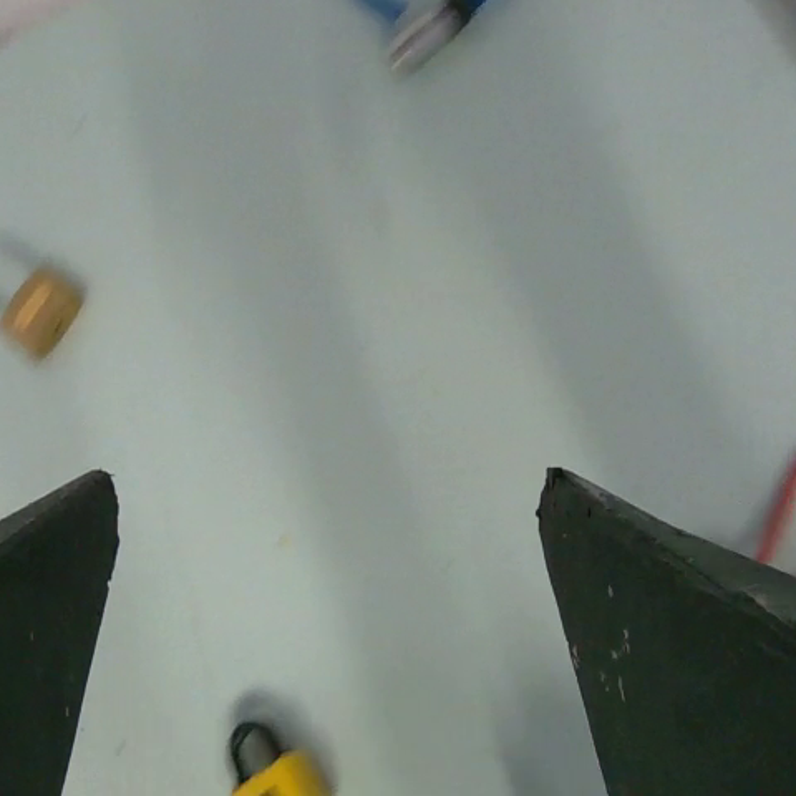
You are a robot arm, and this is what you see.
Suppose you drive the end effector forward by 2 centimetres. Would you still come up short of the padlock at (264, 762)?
no
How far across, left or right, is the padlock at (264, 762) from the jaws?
It's 1.4 inches left.
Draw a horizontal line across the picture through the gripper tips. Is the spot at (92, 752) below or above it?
In the picture, the spot at (92, 752) is below the gripper tips.
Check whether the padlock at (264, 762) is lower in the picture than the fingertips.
Yes.
